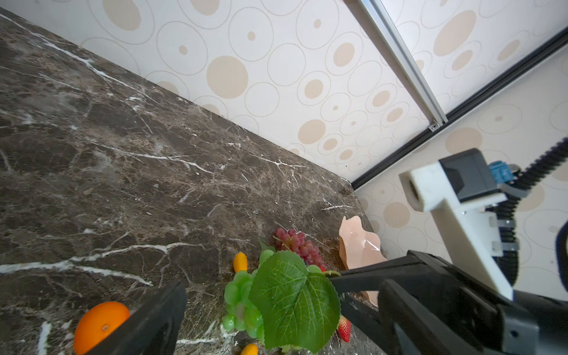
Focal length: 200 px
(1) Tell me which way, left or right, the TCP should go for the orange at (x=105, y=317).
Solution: left
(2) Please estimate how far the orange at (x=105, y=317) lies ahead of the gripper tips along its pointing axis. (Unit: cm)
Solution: 6.0
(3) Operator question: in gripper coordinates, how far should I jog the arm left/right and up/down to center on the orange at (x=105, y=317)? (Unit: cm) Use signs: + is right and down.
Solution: [-17.5, 11.9]
